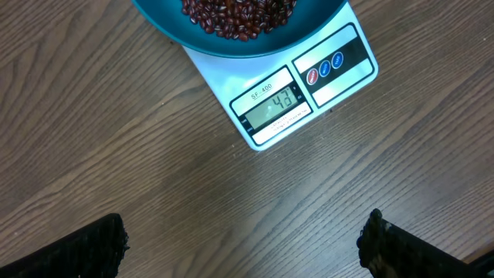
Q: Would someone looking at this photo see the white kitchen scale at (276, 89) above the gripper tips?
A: Yes.
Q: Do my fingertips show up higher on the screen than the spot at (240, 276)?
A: Yes.
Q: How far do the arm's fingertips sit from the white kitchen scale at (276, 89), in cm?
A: 17.7 centimeters.
